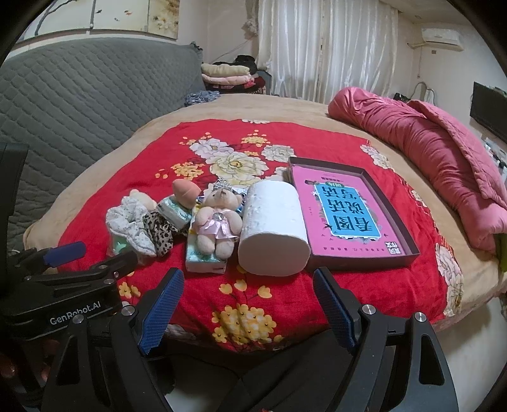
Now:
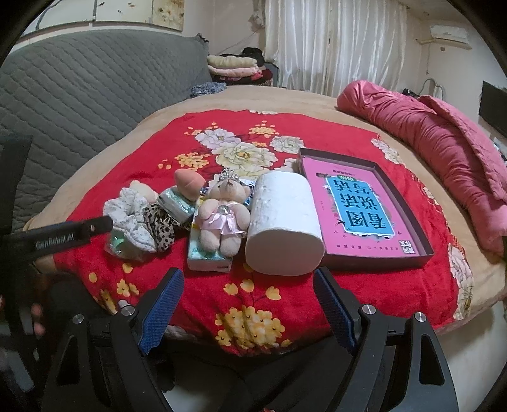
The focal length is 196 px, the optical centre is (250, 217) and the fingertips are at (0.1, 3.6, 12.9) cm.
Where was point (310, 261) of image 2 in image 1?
[297, 262]
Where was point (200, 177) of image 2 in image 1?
[196, 186]
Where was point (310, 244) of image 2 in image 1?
[297, 247]
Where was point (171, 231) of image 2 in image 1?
[170, 237]
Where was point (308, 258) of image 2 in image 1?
[295, 259]
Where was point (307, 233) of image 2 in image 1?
[293, 236]
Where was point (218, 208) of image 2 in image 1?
[213, 215]
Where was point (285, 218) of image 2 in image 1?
[273, 223]
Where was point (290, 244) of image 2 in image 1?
[278, 247]
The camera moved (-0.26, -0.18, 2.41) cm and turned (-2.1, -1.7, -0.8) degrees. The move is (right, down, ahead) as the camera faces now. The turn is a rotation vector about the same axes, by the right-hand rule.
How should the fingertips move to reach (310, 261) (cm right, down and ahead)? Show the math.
Match in image 1: (297, 262)
Lens distortion: small
Corrected for the turn = (297, 262) rotated by (2.1, 1.7, 0.8) degrees = (302, 255)
Shift in x = 302 - 310 = -8 px, too small to triangulate
Depth by eye ≈ 21.8 cm
Right of the camera ≈ 7.0 cm
Down from the camera ≈ 5.2 cm
Offset = (right, down, depth) - fingertips = (7.0, 5.2, 21.8) - (0.1, 3.6, 12.9) = (6.9, 1.6, 8.9) cm
Is that point where the fingertips would close? no
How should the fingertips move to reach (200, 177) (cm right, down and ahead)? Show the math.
Match in image 1: (196, 186)
Lens distortion: small
Corrected for the turn = (196, 186) rotated by (2.1, 1.7, 0.8) degrees = (202, 178)
Shift in x = 202 - 200 = 2 px, too small to triangulate
Depth by eye ≈ 27.1 cm
Right of the camera ≈ -7.1 cm
Down from the camera ≈ -5.8 cm
Offset = (right, down, depth) - fingertips = (-7.1, -5.8, 27.1) - (0.1, 3.6, 12.9) = (-7.2, -9.4, 14.2) cm
Is that point where the fingertips would close? no
